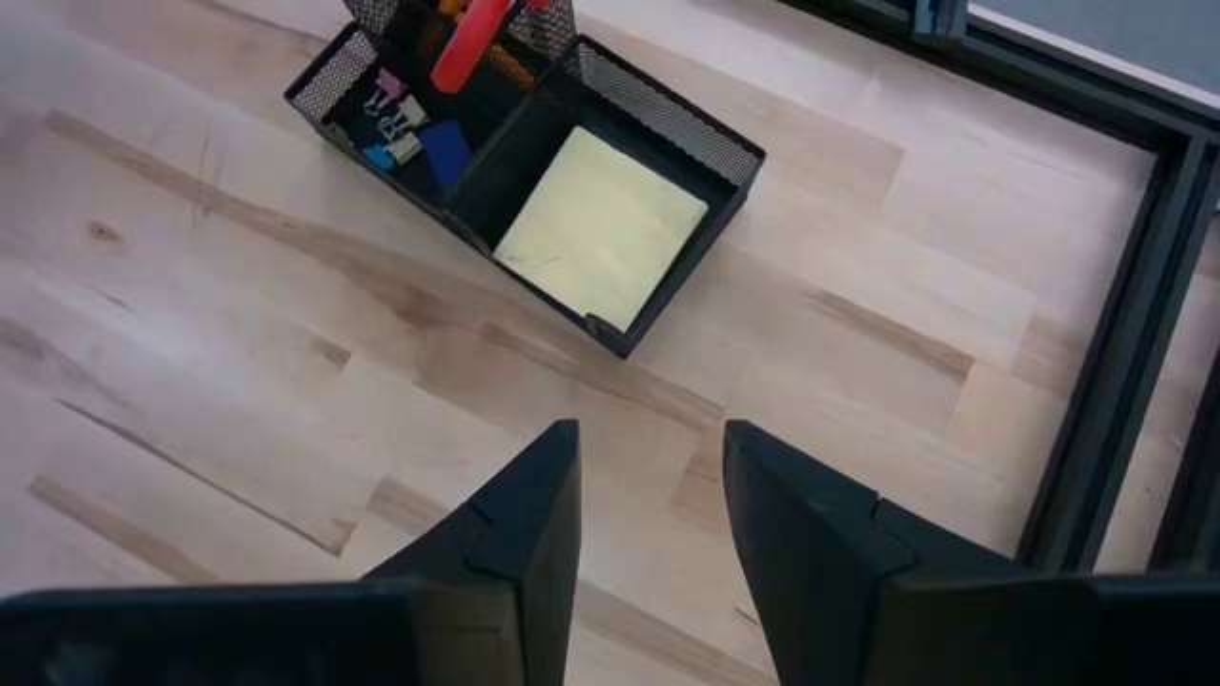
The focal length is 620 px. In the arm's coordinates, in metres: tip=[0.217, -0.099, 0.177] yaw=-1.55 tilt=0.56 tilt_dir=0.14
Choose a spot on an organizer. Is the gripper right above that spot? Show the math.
Organizer: pixel (553, 84)
Spot straight below the gripper: (660, 456)
Offset right in the picture ≈ -0.047 m
Offset up in the picture ≈ 0.169 m
Picture right, in the arm's axes = (cos(yaw), sin(yaw)) = (cos(-1.55), sin(-1.55)) = (0.021, -1.000)
Picture up, in the arm's axes = (-sin(yaw), cos(yaw)) = (1.000, 0.021)
Move = offset right × picture right + offset up × picture up = -0.047 × (0.021, -1.000) + 0.169 × (1.000, 0.021) = (0.168, 0.051) m
Goal = tip + move = (0.217, -0.099) + (0.168, 0.051) = (0.385, -0.048) m
Distance to move = √(0.168² + 0.051²) = 0.176 m
Lined up (within 0.02 m)? 0.176 ≥ 0.02, so no
